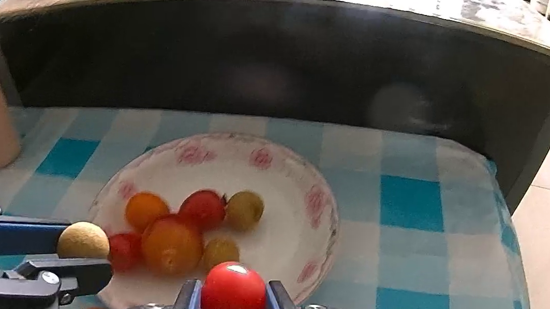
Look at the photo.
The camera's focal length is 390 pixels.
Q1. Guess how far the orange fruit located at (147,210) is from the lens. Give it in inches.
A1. around 10.9 in

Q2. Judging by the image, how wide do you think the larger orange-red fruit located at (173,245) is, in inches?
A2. around 1.7 in

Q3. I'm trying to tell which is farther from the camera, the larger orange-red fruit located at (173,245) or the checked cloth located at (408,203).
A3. the checked cloth

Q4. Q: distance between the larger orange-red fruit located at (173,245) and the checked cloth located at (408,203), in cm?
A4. around 19.5 cm

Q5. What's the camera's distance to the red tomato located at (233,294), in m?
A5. around 0.135 m

